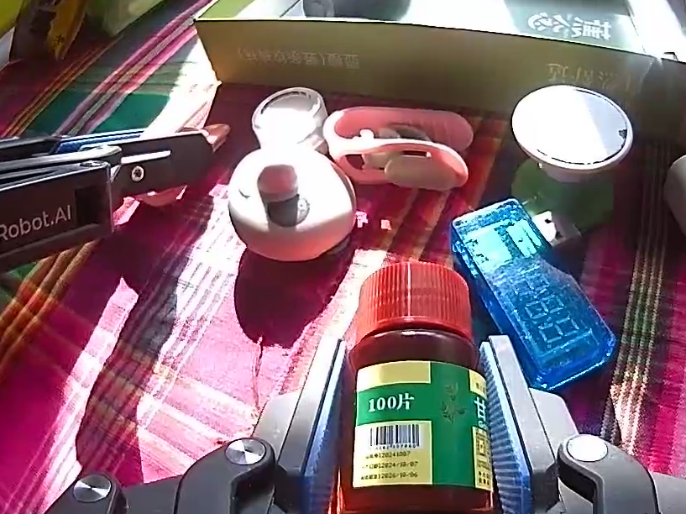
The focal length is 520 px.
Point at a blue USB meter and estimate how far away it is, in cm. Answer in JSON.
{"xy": [528, 296], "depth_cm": 12.4}
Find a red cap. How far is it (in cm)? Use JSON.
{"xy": [414, 301], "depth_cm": 11.1}
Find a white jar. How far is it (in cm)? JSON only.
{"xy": [288, 116], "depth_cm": 18.0}
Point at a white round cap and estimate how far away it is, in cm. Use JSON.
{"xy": [573, 131], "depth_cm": 13.5}
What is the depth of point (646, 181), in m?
0.160
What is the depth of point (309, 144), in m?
0.174
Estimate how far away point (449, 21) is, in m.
0.235
